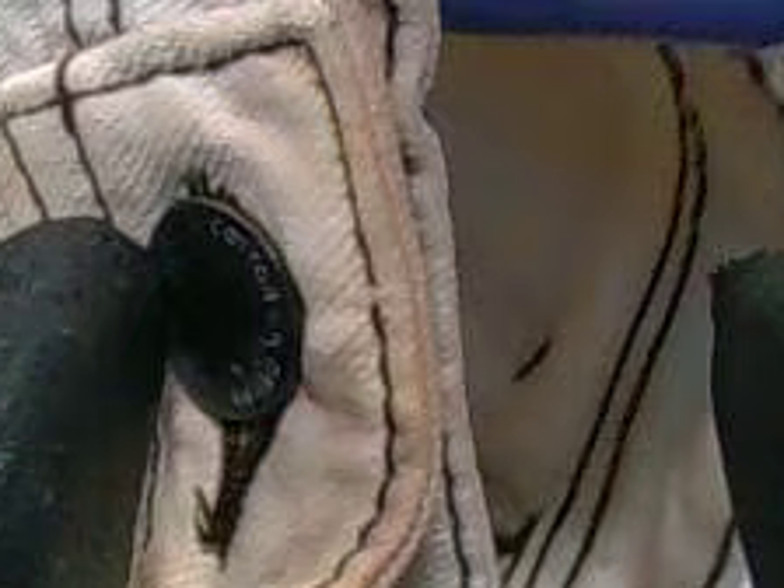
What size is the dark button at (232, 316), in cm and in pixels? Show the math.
Real size ≈ 1.5 cm
Endpoints: (215, 202), (247, 416)
Size in the image = sqrt((247 - 215)^2 + (416 - 202)^2) = 216 px
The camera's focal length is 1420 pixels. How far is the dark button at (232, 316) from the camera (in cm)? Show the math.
Depth = focal length * real size / size in the image = 1420 * 1.5 / 216 = 9.9 cm
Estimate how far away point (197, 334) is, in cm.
9.7
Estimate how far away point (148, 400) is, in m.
0.091
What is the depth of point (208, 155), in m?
0.098
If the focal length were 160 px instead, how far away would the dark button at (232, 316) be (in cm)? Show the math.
Depth = focal length * real size / size in the image = 160 * 1.5 / 216 = 1.1 cm
